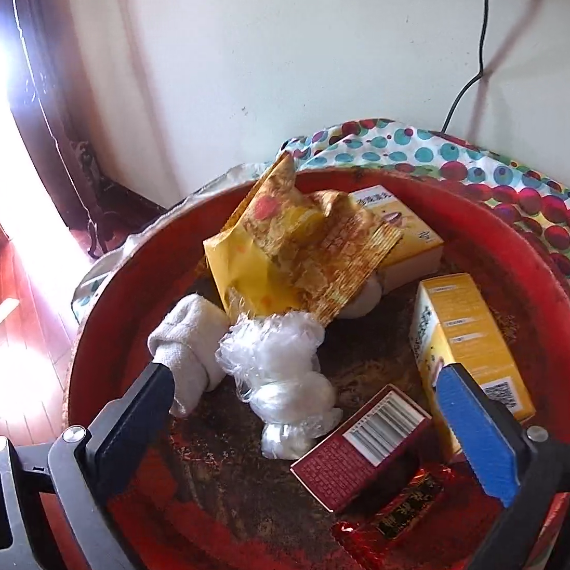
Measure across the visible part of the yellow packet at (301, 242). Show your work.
Physical size ≈ 9.7 cm
Opposite edges: (232, 320), (346, 193)
Size in pixels = √((346 − 232)² + (320 − 193)²) = 171 px
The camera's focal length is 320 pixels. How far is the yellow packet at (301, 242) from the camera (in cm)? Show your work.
Depth = focal length × physical size ÷ size in pixels = 320 × 9.7 ÷ 171 = 18.2 cm
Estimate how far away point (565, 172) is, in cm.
30.1
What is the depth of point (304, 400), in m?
0.137
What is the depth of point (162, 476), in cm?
14.2
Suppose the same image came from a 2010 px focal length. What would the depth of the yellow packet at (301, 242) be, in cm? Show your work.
Depth = focal length × physical size ÷ size in pixels = 2010 × 9.7 ÷ 171 = 114.0 cm
